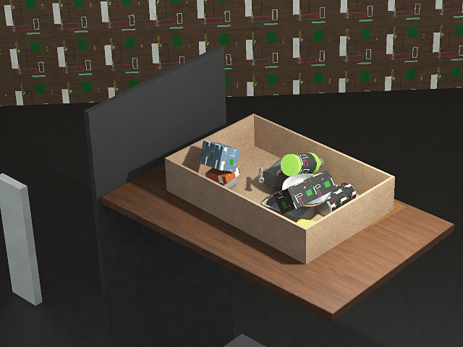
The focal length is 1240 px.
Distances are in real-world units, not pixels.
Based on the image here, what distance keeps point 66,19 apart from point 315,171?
2.771 meters

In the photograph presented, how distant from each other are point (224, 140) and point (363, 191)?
0.501m

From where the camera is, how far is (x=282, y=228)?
11.836 ft

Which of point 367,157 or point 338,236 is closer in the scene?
point 338,236

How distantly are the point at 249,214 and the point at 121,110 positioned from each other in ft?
1.808

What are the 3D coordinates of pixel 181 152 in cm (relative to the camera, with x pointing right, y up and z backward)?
(-15.9, 6.5, -393.7)

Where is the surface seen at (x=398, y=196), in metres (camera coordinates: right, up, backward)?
(0.762, -0.107, -5.672)

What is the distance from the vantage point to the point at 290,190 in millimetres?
3602

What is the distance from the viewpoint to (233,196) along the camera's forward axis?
12.208ft

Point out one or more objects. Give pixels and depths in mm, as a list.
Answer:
- bottle (301, 163): 3803 mm
- can (337, 199): 3784 mm

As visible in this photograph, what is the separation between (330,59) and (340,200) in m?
2.778

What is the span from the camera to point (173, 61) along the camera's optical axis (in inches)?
253.96

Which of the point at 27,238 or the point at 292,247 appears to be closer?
the point at 292,247

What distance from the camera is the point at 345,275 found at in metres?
3.541

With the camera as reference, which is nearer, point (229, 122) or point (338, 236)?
point (338, 236)

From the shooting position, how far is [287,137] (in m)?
4.049

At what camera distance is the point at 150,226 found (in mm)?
3825

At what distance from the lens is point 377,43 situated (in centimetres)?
644.0
